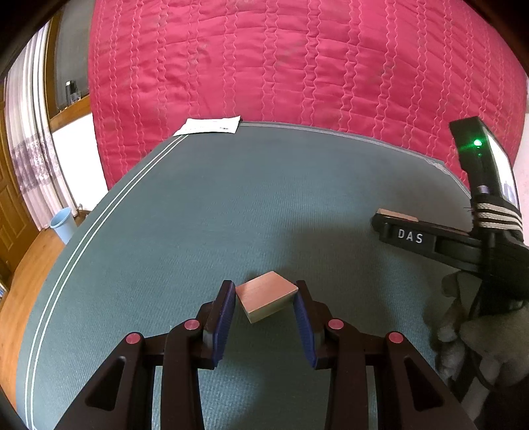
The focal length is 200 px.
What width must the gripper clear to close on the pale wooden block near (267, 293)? 0.030 m
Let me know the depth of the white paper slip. 0.430 m
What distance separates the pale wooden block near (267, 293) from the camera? 0.108 m
